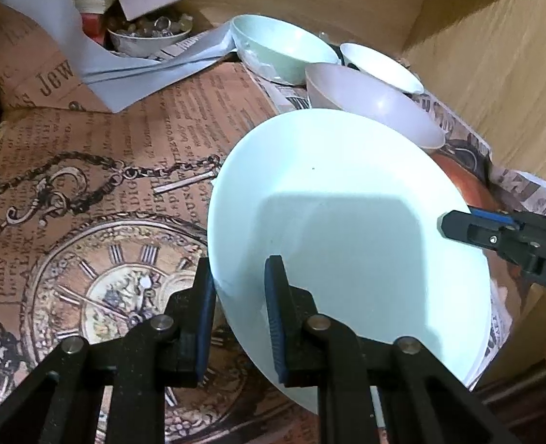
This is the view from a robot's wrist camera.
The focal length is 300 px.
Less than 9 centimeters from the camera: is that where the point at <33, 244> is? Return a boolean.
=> False
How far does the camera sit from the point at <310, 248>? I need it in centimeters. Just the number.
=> 14.9
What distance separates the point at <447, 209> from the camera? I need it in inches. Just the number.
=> 6.8
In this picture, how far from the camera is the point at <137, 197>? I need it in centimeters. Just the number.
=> 19.0
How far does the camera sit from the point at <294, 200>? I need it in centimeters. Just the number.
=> 15.6
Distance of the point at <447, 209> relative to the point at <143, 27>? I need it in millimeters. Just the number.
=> 362
